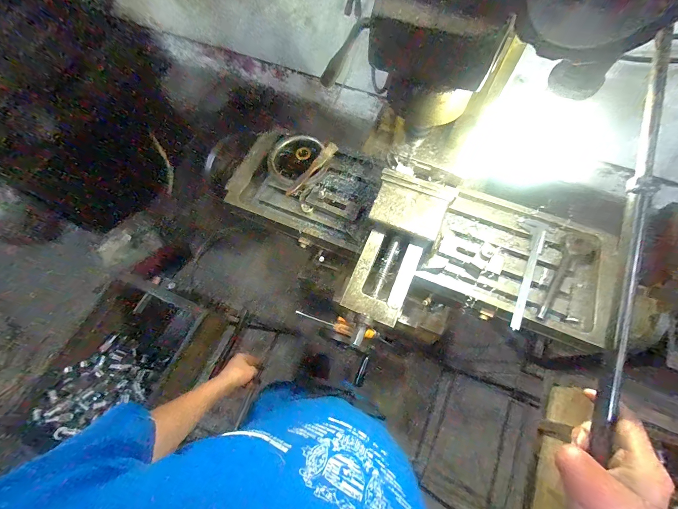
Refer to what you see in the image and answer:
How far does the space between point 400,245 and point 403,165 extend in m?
0.143

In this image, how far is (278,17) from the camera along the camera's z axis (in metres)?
1.706

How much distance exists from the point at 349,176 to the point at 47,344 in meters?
0.705

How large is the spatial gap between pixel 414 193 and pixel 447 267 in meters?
0.180

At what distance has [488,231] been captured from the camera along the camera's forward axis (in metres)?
0.632

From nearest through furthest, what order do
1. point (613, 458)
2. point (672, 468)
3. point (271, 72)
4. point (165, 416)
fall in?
1. point (613, 458)
2. point (165, 416)
3. point (672, 468)
4. point (271, 72)

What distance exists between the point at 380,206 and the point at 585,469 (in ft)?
1.318

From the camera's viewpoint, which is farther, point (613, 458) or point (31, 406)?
point (31, 406)

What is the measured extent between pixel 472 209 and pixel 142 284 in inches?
31.54

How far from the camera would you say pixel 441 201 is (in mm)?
518

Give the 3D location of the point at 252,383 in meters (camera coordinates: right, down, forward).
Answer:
(-0.204, 0.306, 0.716)

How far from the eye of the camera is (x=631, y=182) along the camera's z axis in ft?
0.886

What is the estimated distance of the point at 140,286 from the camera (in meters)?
0.732

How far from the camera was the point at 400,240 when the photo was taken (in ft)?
1.770

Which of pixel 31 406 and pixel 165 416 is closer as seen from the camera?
pixel 165 416

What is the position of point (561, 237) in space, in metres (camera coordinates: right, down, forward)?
(0.450, -0.035, 0.604)

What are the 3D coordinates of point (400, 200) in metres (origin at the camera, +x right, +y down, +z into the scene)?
(0.108, -0.095, 0.523)

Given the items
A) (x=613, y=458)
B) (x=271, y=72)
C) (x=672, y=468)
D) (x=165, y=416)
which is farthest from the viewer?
(x=271, y=72)

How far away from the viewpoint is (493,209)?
0.663 m

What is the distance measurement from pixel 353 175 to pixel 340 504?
59.2 cm

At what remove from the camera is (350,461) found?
0.284m

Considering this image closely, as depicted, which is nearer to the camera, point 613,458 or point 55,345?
point 613,458

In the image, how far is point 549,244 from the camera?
604 millimetres
